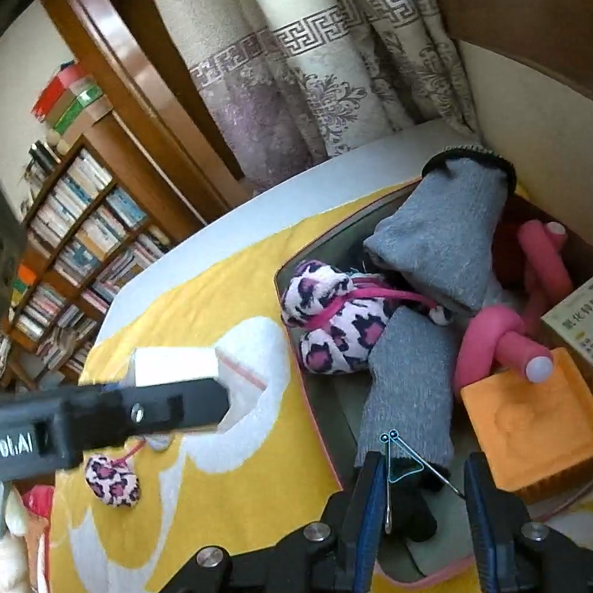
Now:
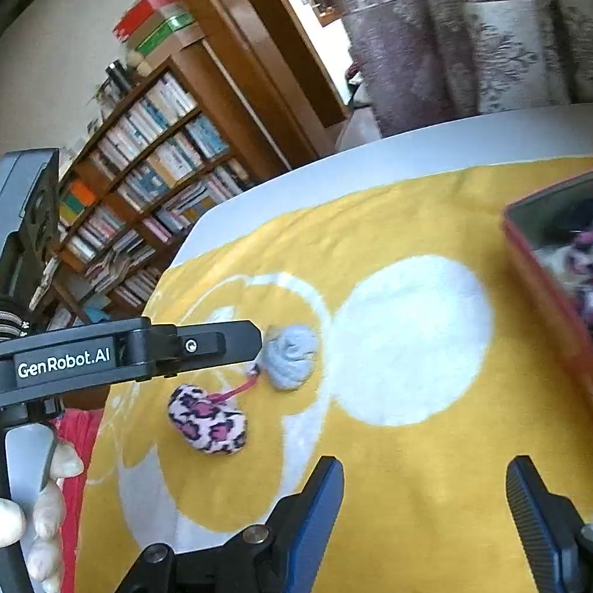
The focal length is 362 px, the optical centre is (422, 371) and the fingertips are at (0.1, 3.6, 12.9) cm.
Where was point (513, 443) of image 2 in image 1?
[296, 481]
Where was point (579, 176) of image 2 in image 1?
[348, 217]
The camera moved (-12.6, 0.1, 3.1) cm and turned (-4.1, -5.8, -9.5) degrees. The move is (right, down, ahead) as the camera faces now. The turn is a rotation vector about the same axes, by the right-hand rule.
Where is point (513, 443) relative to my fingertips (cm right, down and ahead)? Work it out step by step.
Same point in image 1: (296, 481)
Lens distortion: too large to triangulate
Depth by eye ≈ 21.0 cm
Right of the camera ≈ 5.5 cm
Down from the camera ≈ 4.4 cm
Offset = (right, down, depth) − fingertips = (5.5, 4.4, 21.0) − (0.1, 3.6, 12.9) = (5.4, 0.8, 8.1) cm
Between the fingers? no
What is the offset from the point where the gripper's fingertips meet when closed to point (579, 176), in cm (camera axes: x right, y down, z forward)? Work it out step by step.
Same point in image 1: (348, 217)
Lens distortion: too large to triangulate
Depth by eye ≈ 22.4 cm
Right of the camera ≈ 11.7 cm
Down from the camera ≈ -14.6 cm
Offset = (right, down, depth) − fingertips = (11.7, -14.6, 22.4) − (0.1, 3.6, 12.9) = (11.6, -18.2, 9.5) cm
Between the fingers? no
